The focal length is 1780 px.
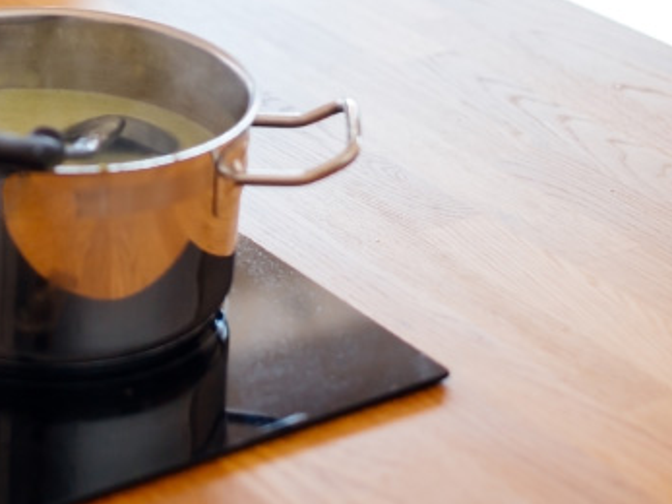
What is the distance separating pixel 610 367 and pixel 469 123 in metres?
0.31

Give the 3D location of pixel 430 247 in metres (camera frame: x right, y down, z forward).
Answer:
(0.05, 0.00, 1.01)

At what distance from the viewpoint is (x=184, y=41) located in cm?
89

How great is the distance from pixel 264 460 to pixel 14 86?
9.8 inches

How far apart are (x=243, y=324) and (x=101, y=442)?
0.13 meters

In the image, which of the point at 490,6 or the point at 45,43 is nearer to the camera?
the point at 45,43

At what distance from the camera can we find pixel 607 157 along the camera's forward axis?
3.77 ft

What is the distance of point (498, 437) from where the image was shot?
841mm

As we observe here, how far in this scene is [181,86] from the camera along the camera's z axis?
0.89 metres

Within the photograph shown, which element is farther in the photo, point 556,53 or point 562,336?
point 556,53

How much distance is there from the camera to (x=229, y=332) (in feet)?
2.90

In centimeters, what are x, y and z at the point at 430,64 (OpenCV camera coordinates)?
(6, -13, 128)

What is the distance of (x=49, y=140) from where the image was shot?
0.76 m

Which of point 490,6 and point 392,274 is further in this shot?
point 490,6

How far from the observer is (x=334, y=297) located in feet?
3.06

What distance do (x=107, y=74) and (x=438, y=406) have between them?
237 millimetres

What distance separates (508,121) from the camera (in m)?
1.19

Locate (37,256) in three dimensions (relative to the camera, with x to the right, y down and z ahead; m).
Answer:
(-0.13, 0.00, 0.77)

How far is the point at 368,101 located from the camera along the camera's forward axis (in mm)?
1205

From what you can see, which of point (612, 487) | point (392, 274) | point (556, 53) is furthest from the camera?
point (556, 53)

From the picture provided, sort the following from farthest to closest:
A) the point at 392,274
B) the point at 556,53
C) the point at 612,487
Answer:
the point at 556,53
the point at 392,274
the point at 612,487

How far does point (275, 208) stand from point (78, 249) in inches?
10.8
